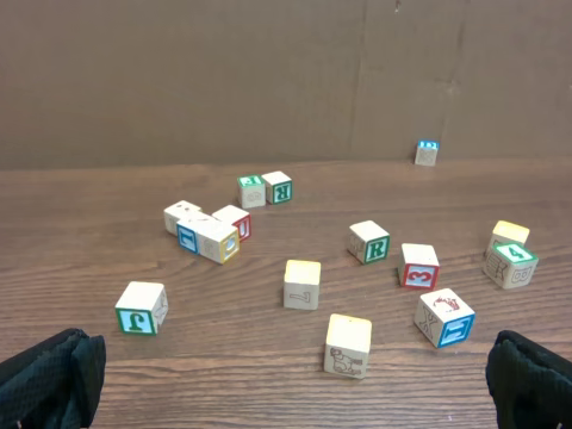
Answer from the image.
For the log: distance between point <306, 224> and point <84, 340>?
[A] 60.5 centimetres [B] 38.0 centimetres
B
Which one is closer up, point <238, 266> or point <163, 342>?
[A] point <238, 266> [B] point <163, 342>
B
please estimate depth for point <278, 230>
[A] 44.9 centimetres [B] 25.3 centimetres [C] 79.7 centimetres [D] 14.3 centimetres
A
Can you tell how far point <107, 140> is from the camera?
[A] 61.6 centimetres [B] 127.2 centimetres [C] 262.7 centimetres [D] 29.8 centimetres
A
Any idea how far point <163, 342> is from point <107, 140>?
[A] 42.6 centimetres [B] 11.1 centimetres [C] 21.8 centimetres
A
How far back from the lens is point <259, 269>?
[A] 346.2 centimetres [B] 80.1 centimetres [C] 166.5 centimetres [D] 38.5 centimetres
D
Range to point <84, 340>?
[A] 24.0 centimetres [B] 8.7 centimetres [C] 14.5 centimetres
B
